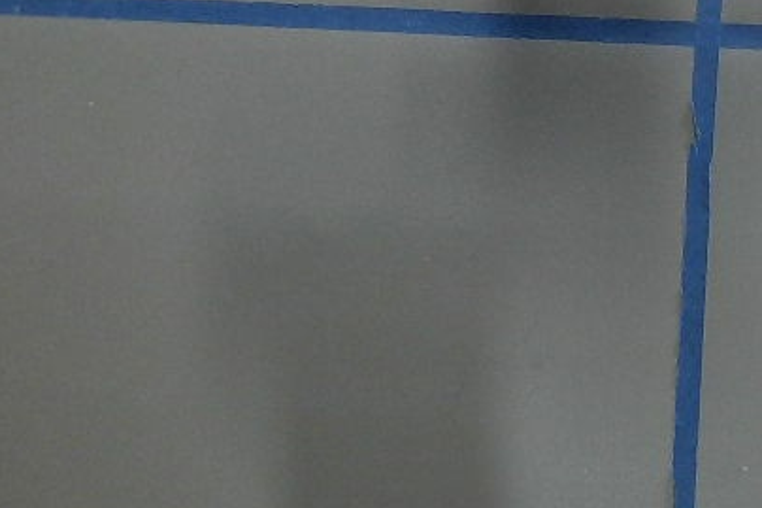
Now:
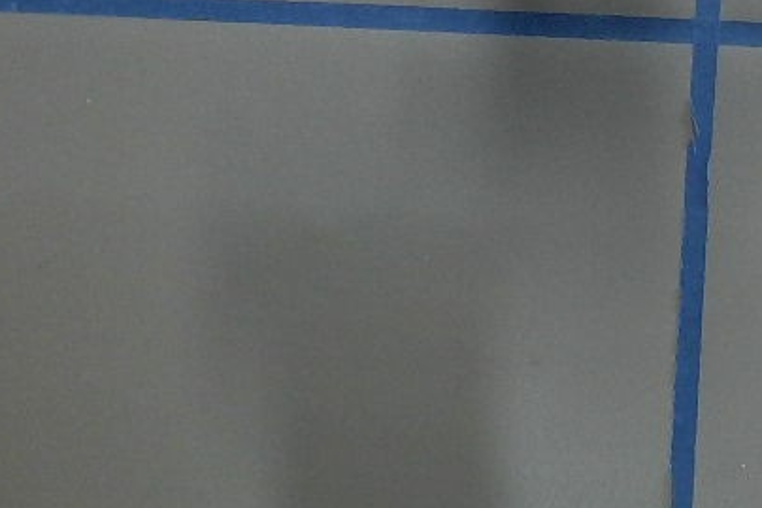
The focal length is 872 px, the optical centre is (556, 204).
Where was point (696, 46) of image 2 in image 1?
[698, 49]
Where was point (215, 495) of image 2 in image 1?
[218, 498]
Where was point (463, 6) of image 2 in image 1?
[464, 9]
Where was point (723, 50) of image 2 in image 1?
[724, 52]
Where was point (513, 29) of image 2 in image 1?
[515, 32]
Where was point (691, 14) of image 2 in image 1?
[692, 16]
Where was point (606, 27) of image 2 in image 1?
[607, 30]
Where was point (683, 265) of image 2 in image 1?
[685, 267]
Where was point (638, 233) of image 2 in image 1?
[639, 235]
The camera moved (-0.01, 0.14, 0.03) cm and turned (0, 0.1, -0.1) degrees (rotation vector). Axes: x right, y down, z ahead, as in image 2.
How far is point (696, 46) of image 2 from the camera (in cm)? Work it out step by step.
Same point in image 1: (698, 49)
Lens distortion: small
Corrected for the turn = (698, 49) rotated by (0, -0.1, 0.1) degrees = (697, 49)
Shift in y = 49 - 46 = 3 px, too small to triangulate
Estimated depth ≈ 36.5 cm
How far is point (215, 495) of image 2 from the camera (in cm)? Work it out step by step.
Same point in image 1: (218, 498)
Lens distortion: small
Corrected for the turn = (218, 498) rotated by (0, -0.1, 0.1) degrees = (216, 498)
Shift in y = 498 - 495 = 3 px, too small to triangulate
Estimated depth ≈ 37.0 cm
